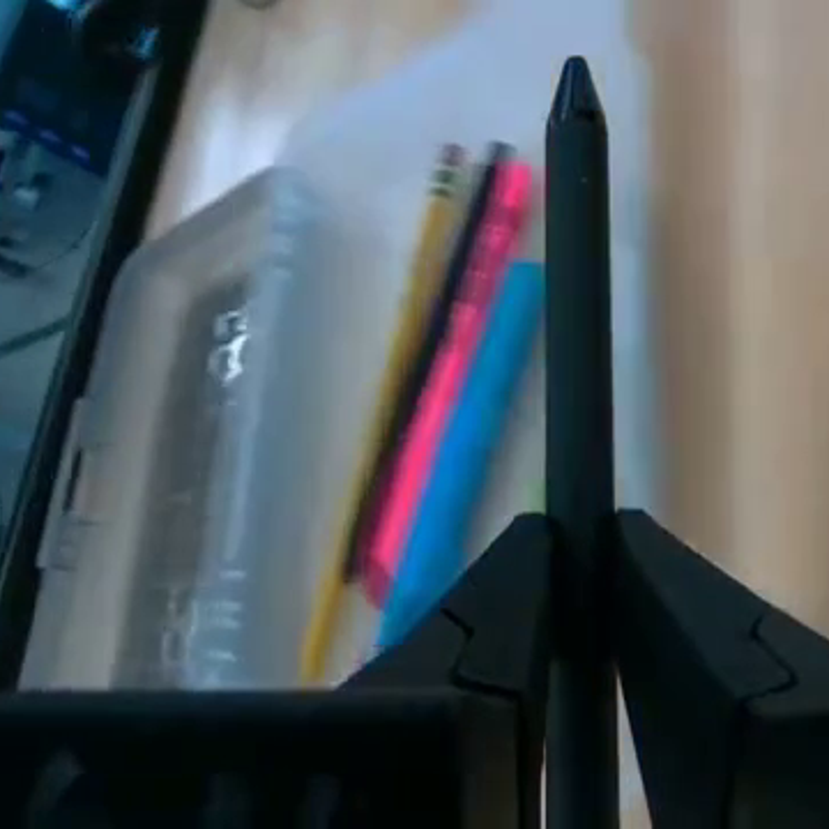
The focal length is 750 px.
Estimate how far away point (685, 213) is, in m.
0.199
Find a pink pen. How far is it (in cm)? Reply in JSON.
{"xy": [505, 217], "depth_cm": 22.3}
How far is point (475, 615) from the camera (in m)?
0.073
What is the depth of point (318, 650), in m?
0.220
